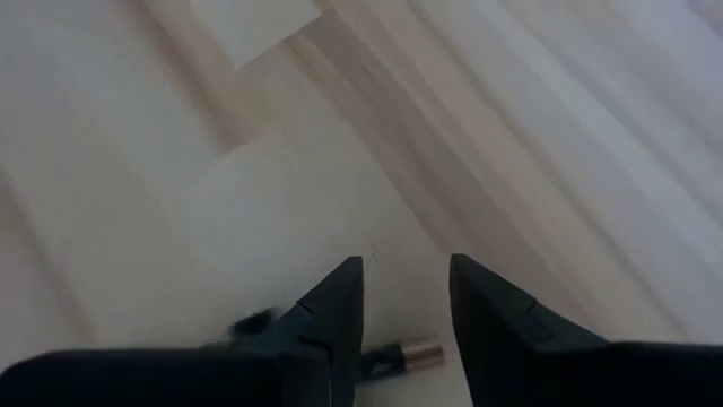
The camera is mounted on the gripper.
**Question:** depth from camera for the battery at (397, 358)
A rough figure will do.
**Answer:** 12 centimetres

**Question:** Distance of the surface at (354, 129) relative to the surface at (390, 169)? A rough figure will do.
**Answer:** 2 centimetres

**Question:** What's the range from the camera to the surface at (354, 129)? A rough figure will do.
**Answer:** 14 centimetres

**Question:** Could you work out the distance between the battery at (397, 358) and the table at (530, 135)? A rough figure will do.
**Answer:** 9 centimetres

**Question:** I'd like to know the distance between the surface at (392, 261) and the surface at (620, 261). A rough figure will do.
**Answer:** 8 centimetres

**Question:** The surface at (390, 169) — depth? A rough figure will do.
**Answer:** 13 centimetres

